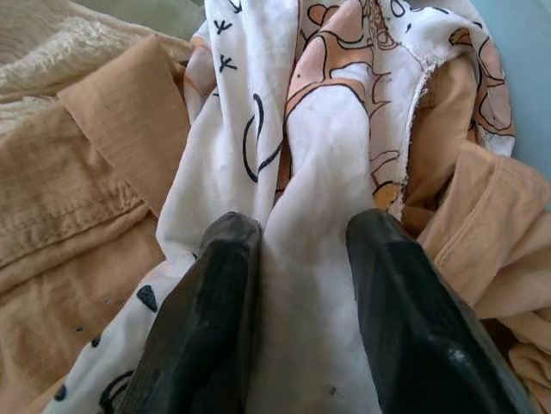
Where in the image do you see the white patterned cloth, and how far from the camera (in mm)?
(314, 156), 96 mm
